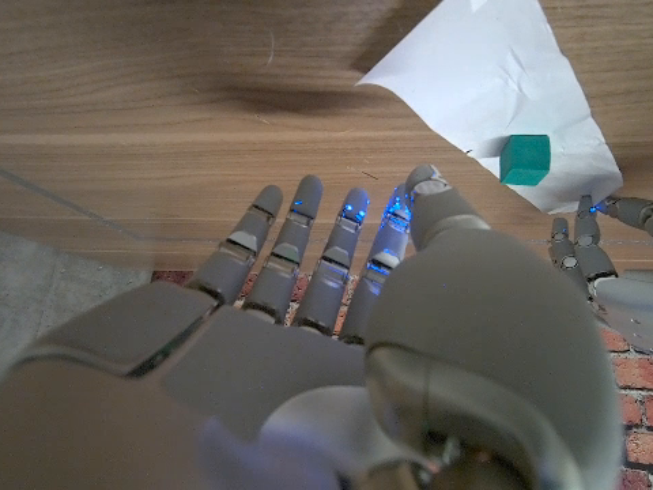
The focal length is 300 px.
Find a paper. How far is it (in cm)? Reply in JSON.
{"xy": [493, 82], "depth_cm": 18.5}
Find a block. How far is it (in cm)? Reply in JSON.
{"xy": [523, 157], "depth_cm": 22.5}
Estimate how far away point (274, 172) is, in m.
0.295
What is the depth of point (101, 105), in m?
0.218
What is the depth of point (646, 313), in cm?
23.6
